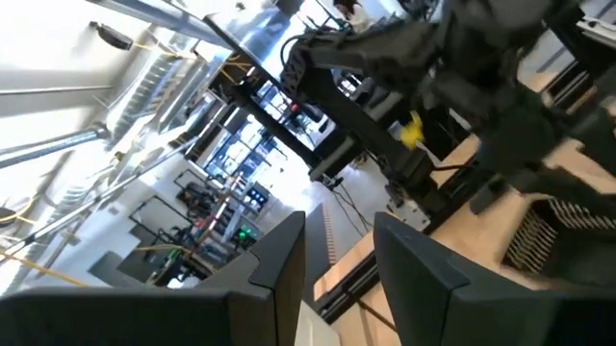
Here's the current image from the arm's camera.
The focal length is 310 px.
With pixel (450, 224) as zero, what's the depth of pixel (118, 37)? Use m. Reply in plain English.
The depth offset of pixel (118, 37) relative to pixel (450, 224) is 2.68 meters.

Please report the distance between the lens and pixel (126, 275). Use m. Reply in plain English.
Pixel (126, 275) has a depth from the camera of 4.00 meters.

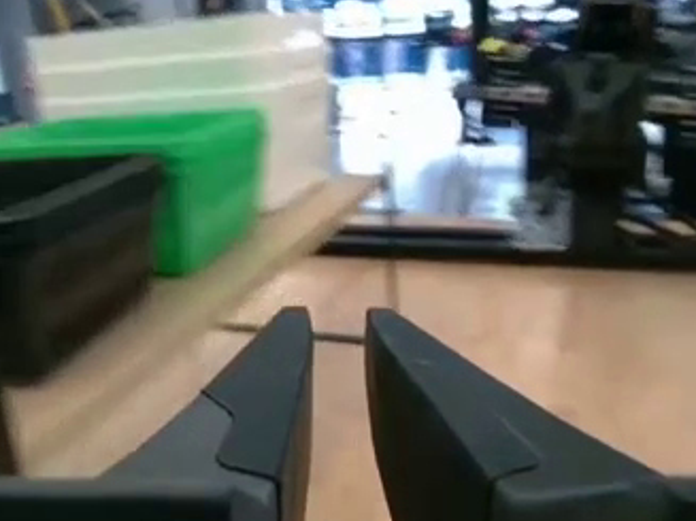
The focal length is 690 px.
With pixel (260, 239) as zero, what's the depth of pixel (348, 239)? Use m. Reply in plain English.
The depth offset of pixel (348, 239) relative to pixel (260, 239) is 0.45 meters.

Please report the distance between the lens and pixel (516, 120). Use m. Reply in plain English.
Pixel (516, 120) has a depth from the camera of 0.59 meters.

